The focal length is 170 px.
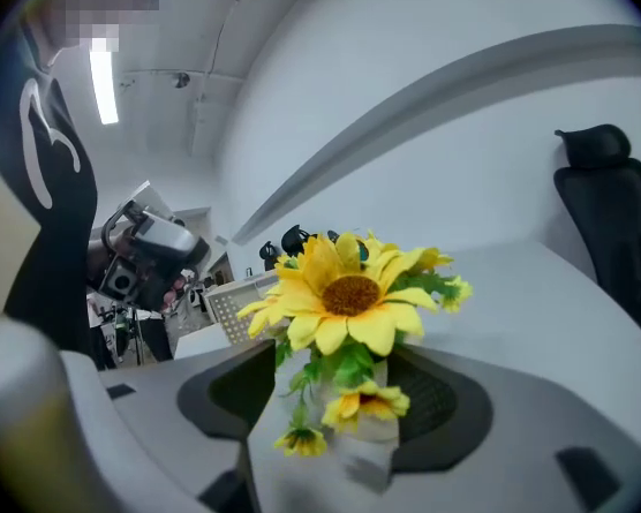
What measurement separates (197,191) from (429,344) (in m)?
3.29

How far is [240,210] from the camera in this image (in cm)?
202.3

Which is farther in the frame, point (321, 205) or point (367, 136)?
point (321, 205)

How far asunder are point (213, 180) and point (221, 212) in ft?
1.96

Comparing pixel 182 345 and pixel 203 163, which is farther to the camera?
pixel 203 163

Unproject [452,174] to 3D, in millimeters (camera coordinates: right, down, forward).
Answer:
(546, -348, 582)

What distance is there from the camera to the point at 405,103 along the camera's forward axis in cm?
57.7

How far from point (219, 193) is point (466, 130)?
3.15 m

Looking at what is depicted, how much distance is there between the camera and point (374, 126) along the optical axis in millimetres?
739

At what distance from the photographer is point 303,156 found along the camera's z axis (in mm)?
1006

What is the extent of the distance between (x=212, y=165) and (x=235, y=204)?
1303 mm

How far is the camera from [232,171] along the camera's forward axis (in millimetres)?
1986

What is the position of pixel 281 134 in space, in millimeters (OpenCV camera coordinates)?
(-290, -888, 1121)

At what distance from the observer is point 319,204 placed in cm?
121.3

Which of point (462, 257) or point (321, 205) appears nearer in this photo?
point (462, 257)

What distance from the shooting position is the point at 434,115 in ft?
1.80

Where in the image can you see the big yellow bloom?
(345, 295)

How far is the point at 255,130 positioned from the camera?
1.39 meters
